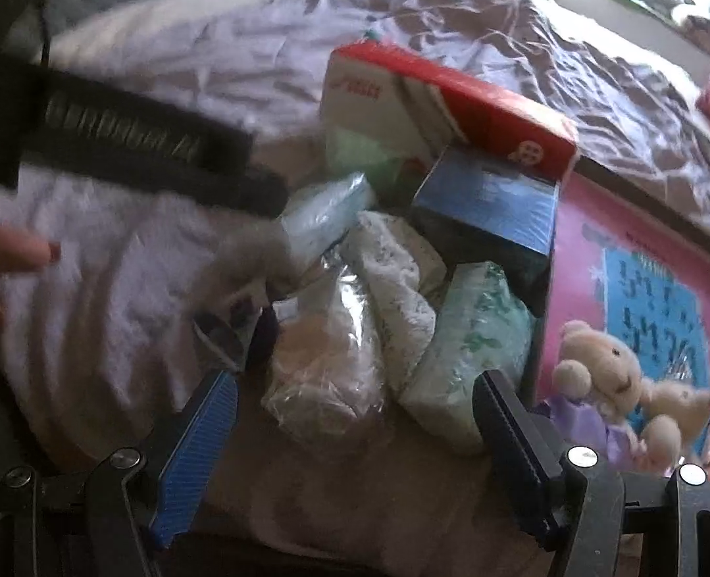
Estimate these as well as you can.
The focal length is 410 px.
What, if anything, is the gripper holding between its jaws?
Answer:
The gripper is not holding anything.
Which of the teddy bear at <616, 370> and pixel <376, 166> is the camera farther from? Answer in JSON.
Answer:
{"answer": "pixel <376, 166>"}
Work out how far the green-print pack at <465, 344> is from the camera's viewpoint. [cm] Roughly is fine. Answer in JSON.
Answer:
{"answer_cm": 15}
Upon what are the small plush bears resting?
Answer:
The pink book-like item
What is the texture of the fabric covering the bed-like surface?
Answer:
Wrinkled and creased
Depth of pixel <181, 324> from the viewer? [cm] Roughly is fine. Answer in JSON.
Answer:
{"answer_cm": 18}
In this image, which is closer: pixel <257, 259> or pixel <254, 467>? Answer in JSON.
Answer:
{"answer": "pixel <254, 467>"}
